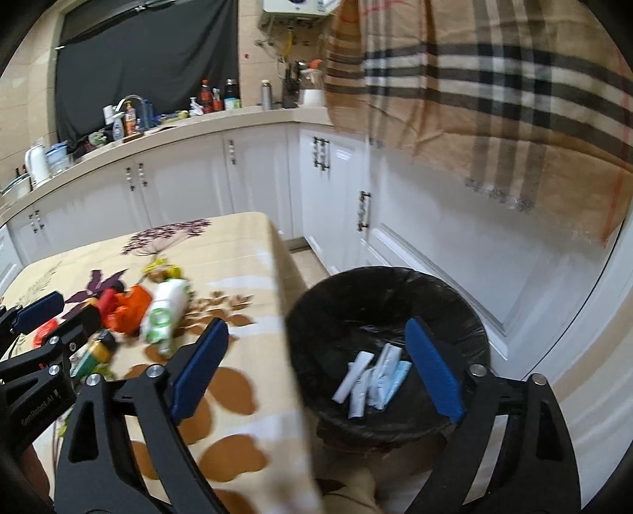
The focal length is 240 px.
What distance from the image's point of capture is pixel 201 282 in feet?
0.825

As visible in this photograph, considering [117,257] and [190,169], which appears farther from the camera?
[190,169]

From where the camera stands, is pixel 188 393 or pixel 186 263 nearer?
pixel 188 393

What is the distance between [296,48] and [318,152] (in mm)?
1038

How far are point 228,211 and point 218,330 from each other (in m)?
1.119

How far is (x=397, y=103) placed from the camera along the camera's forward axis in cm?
34.6

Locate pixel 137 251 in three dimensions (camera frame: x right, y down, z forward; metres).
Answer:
(-0.291, -0.006, 0.315)

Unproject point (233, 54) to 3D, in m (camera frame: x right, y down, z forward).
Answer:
(-0.549, -1.298, 1.111)

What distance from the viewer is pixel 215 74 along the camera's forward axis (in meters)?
1.159

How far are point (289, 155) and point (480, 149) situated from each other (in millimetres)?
969

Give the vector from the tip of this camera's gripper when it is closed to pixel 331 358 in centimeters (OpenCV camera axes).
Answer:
(1.9, 12.0, 21.6)

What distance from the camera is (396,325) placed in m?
0.399

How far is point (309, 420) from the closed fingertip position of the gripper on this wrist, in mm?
86

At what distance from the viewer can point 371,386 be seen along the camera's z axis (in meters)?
0.318

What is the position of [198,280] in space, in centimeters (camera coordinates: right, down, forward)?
(-13.8, 2.9, 25.6)

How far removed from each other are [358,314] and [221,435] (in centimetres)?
31.2

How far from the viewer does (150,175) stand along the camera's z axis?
868mm

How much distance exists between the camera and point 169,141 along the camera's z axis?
0.815m

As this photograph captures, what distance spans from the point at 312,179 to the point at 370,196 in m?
0.447

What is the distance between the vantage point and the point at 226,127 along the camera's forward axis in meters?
0.889

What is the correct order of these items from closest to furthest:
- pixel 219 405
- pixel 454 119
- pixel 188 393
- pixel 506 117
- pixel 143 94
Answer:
pixel 188 393 → pixel 219 405 → pixel 506 117 → pixel 454 119 → pixel 143 94

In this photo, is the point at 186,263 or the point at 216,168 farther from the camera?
the point at 216,168

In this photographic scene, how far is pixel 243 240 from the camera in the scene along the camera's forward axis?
32.4 cm

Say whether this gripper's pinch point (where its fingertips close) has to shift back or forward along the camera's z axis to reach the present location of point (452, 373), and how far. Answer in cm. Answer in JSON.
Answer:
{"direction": "back", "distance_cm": 6.0}

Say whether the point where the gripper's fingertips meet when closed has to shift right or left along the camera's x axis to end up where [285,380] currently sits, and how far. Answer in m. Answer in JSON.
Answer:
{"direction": "left", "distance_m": 0.025}

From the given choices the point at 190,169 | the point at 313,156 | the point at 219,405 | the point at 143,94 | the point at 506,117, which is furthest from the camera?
the point at 143,94

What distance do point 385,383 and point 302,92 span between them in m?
1.301
